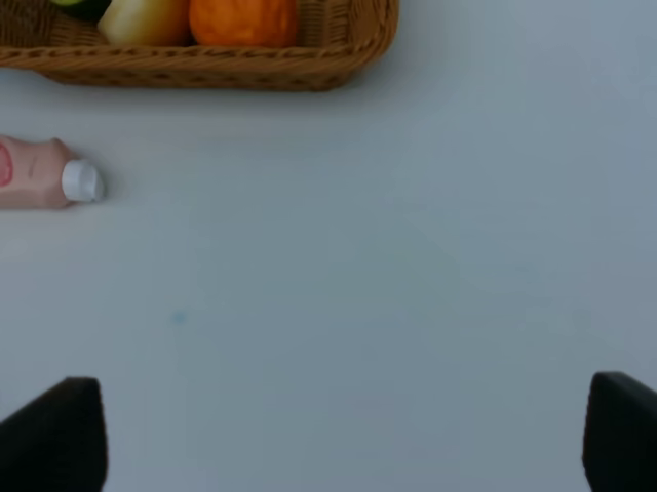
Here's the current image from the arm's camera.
**Is it the surface at (446,330) or the surface at (307,136) that's farther from the camera?**
surface at (307,136)

**More than 0.3 meters between the camera and the surface at (420,191)?**
Yes

**Please report the distance between the lens and the surface at (196,298). Use m. Digits only.**
0.407

**Judge whether the surface at (434,411) lies more than 0.2 meters away from the camera.**
Yes

